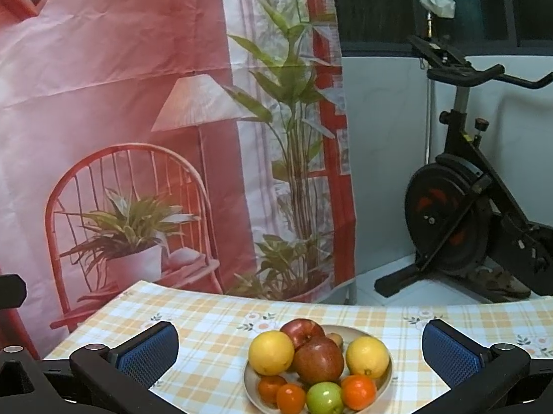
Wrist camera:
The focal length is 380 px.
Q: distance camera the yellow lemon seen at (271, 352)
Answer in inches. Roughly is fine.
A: The yellow lemon seen at (271, 352) sits about 17 in away.
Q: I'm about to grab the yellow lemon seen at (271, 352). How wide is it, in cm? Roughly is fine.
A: 6 cm, roughly.
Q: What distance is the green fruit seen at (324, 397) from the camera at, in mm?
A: Close to 399 mm.
